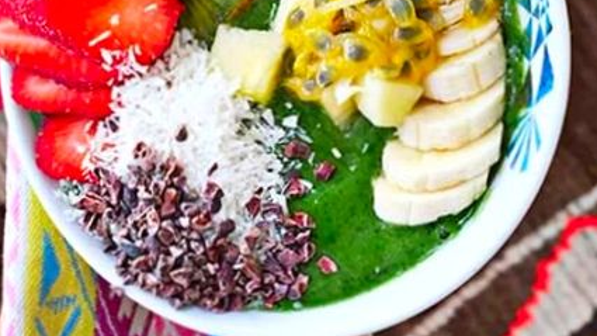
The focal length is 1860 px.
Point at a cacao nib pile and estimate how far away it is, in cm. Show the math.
Pixel: (194, 239)
Opposite edges: (79, 197), (306, 279)
Size in pixels = √((306 − 79)² + (279 − 197)²) = 241 px
True size ≈ 6.5 cm
Depth = focal length × true size / size in pixels = 1860 × 6.5 / 241 = 50.2 cm
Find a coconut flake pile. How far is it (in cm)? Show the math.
Pixel: (194, 128)
Opposite edges: (117, 87), (284, 179)
Size in pixels = √((284 − 117)² + (179 − 87)²) = 191 px
True size ≈ 5.1 cm
Depth = focal length × true size / size in pixels = 1860 × 5.1 / 191 = 49.7 cm
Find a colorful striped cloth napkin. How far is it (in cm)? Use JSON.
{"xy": [59, 295], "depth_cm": 54.4}
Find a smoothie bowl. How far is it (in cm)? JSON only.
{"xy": [281, 52], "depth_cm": 50.0}
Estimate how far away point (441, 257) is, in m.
0.510
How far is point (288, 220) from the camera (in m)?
0.507
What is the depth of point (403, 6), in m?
0.487
